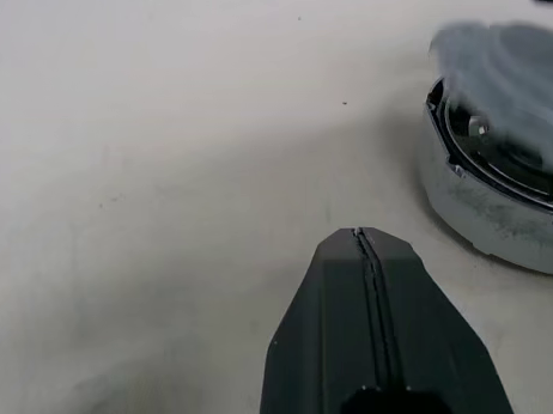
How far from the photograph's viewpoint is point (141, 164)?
7.33 inches

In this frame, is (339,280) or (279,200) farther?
(279,200)

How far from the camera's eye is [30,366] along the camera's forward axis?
133 millimetres

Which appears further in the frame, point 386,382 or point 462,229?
point 462,229

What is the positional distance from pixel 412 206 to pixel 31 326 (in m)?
0.125

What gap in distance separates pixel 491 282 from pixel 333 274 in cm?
9.3

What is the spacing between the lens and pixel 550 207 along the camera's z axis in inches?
4.86

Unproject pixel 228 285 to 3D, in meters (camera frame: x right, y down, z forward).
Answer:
(-0.015, 0.024, 0.147)

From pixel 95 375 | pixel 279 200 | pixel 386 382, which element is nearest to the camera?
pixel 386 382

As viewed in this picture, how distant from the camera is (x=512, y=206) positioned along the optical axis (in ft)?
0.418

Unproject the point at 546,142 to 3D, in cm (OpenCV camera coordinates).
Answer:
(7.6, -1.8, 12.6)

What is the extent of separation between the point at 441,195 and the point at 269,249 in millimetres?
58

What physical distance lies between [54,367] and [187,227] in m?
0.057

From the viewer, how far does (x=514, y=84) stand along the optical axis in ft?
0.433

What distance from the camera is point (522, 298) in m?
0.139

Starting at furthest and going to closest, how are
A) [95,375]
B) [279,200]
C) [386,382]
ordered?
[279,200], [95,375], [386,382]

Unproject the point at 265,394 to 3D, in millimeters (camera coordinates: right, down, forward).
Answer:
(-1, 24, 61)

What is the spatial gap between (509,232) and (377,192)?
1.97 inches

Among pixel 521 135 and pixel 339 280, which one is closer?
pixel 339 280

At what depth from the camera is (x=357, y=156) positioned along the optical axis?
18.3 centimetres

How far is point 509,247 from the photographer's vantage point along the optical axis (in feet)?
0.451

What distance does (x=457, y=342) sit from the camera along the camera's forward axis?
6.1cm

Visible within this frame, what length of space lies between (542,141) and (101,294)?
13.7cm
